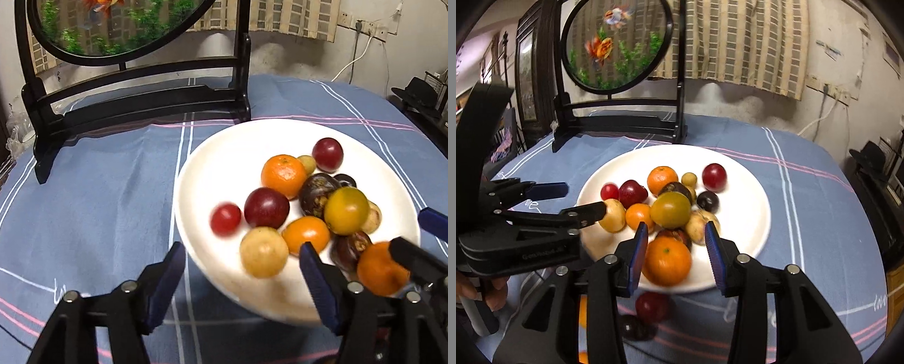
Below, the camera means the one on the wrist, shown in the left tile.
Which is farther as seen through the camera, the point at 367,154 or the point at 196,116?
the point at 196,116

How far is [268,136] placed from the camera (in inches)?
10.52

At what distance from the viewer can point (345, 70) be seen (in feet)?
2.71

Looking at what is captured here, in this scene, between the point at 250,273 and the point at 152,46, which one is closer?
the point at 250,273

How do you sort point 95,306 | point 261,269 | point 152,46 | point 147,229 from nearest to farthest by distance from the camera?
point 95,306, point 261,269, point 147,229, point 152,46

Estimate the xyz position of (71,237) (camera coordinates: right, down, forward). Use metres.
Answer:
(-0.165, 0.057, 0.182)

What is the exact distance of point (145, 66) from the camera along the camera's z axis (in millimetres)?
254

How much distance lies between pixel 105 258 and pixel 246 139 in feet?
0.68

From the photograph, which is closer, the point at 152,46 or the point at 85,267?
the point at 85,267

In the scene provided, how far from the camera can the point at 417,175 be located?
0.753ft

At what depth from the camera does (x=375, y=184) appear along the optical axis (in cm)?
21.6

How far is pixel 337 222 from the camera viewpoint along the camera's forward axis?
14.5 centimetres

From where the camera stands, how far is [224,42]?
0.77 m

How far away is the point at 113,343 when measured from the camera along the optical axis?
44 millimetres

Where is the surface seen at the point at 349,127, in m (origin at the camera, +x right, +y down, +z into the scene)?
(0.206, -0.094, 0.306)

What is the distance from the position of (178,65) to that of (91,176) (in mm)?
189

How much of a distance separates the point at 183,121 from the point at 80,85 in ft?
0.60

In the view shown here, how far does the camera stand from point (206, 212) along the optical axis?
19.6 cm

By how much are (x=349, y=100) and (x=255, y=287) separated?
1.402ft

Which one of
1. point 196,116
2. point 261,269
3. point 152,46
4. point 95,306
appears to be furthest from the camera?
point 196,116

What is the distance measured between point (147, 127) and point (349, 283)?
32.9 cm

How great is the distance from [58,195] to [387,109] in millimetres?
652

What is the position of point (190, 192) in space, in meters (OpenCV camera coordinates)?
(-0.031, 0.010, 0.198)
